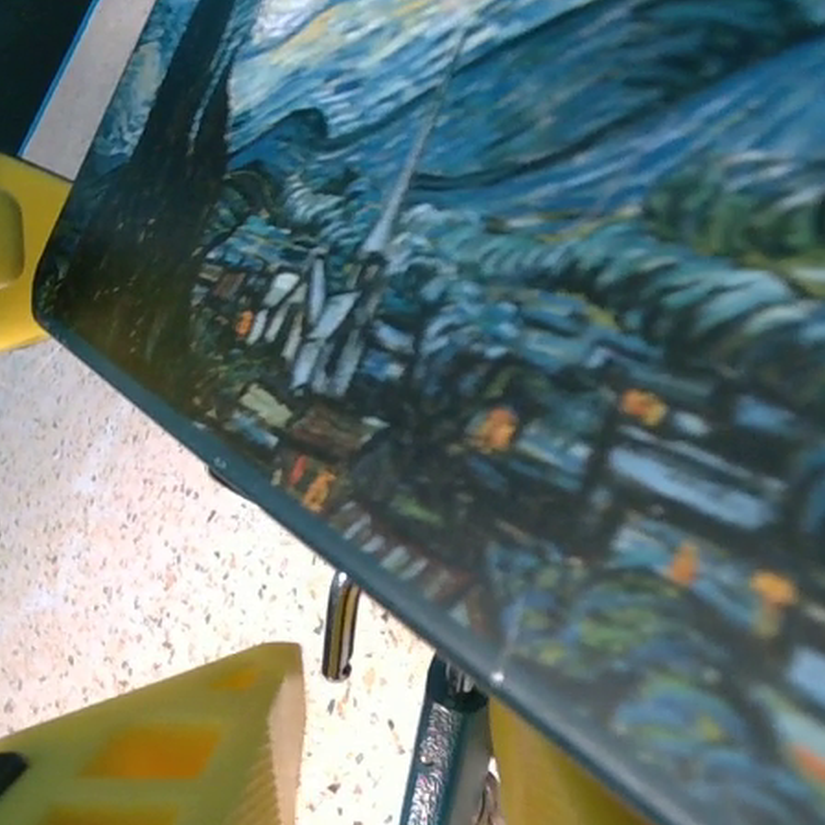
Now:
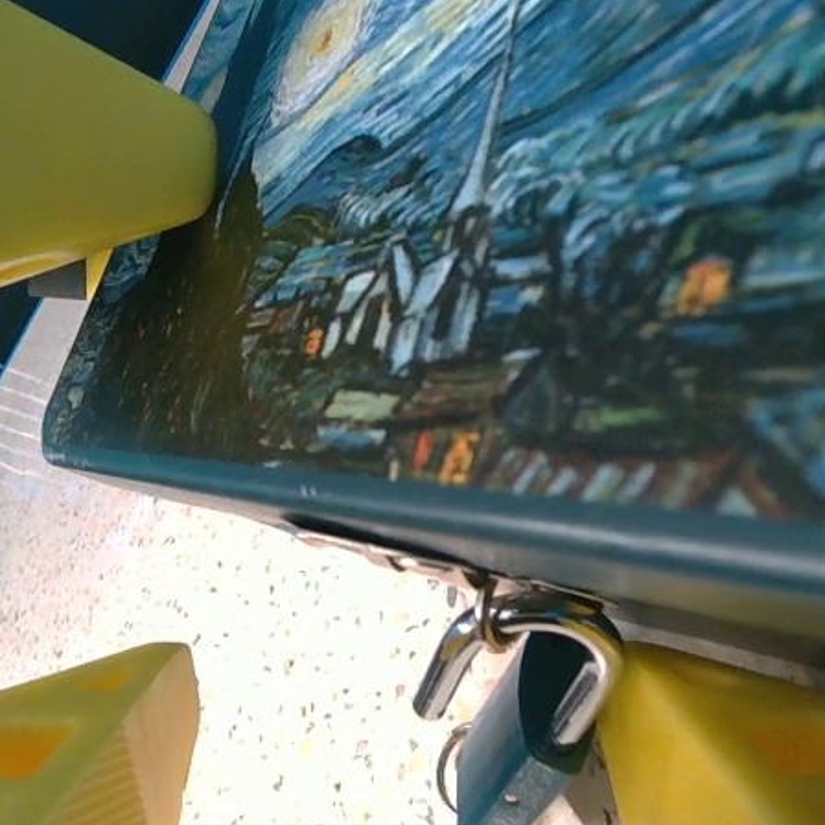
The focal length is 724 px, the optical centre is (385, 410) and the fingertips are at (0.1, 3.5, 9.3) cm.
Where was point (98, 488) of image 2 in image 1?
[78, 397]
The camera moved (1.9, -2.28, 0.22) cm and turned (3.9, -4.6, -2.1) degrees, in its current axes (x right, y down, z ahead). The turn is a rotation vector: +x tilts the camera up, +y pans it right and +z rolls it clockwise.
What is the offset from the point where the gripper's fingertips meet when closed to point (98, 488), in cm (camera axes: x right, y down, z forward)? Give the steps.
Match in image 1: (78, 397)
Lens distortion: small
Corrected for the turn = (78, 397) rotated by (-3.9, 4.6, 2.1) degrees = (144, 436)
Parallax in y = 436 − 488 = -52 px
Pixels from centre = 436 − 410 = 26 px
Depth = (focal length × move down − pixels from centre × move ahead) ÷ parallax = (724 × (-2.28) − 26 × 0.22) ÷ (-52) = (-1650.72 − 5.72) ÷ (-52) = -1656.44 ÷ (-52) = 31.9 cm
Right of the camera = (x − centre x) × depth ÷ focal length = (98 − 385) × 31.9 ÷ 724 = -12.6 cm
Down from the camera = (y − centre y) × depth ÷ focal length = (488 − 410) × 31.9 ÷ 724 = 3.4 cm
From the fingertips = (right, down, depth) − fingertips = (-12.6, 3.4, 31.9) − (0.1, 3.5, 9.3) = (-12.7, -0.1, 22.6) cm
Between the fingers? no
